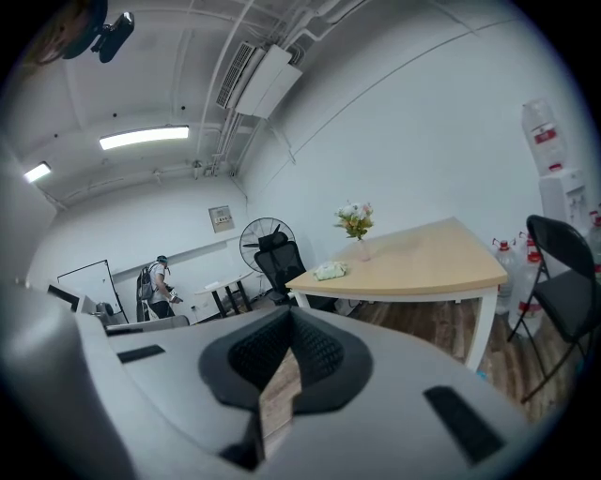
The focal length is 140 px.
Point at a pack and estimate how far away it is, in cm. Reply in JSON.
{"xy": [329, 271], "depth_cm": 70.3}
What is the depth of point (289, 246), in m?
1.64
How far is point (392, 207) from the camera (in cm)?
113.2
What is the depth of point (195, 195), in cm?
256.7
